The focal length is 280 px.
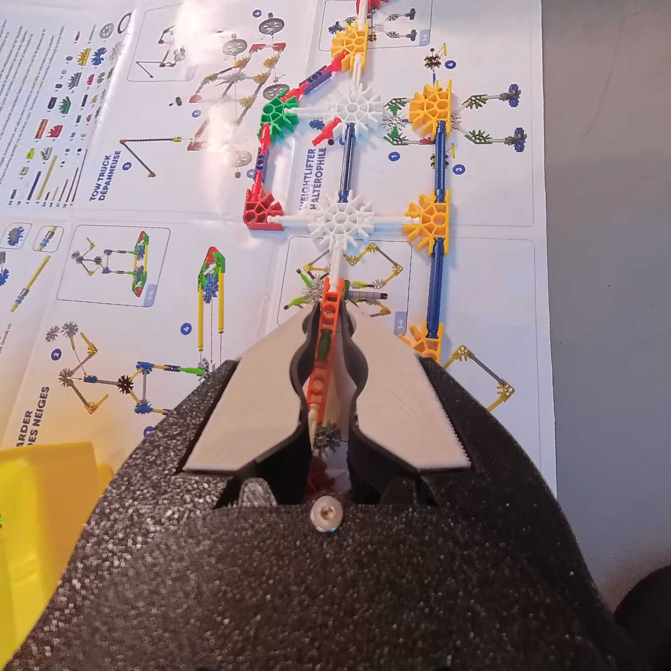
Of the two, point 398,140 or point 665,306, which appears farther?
point 398,140

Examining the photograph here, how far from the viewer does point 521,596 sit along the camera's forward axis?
1.68 inches

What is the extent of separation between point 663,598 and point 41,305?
335 mm

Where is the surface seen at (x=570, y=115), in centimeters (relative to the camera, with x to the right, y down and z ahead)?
(13.4, -12.5, 16.1)

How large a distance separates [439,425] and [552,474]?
95 mm

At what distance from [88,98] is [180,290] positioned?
0.18m

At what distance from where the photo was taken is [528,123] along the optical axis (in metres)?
0.16

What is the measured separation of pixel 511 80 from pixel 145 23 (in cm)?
27.2

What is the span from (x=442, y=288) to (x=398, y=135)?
0.10 m

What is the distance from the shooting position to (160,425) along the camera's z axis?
0.07 meters

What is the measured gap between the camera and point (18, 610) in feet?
0.30

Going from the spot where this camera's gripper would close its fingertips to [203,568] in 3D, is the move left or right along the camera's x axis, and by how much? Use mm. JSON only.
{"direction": "left", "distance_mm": 21}

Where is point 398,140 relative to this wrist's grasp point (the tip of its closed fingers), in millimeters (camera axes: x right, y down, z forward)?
(39, -104, 19)

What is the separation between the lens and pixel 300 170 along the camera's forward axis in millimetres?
175

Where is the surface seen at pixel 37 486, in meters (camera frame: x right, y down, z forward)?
(-0.108, 0.055, 0.102)

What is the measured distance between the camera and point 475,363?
14.0 centimetres

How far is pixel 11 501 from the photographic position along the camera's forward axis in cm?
10.0

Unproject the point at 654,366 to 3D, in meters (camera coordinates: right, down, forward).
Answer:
(0.147, 0.014, 0.129)

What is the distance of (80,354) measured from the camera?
164 millimetres

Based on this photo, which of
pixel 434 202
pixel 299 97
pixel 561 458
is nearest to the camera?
pixel 561 458

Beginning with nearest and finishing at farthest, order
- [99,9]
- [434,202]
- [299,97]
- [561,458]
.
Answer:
[561,458] → [434,202] → [299,97] → [99,9]

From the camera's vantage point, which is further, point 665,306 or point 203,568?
point 665,306

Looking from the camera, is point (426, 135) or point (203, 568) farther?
point (426, 135)

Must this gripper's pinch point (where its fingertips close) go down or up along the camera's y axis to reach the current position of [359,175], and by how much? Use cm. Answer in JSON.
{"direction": "up", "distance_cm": 8.2}

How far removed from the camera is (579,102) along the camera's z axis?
0.16 m

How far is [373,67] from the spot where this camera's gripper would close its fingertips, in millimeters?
167

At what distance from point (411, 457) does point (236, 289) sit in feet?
0.44
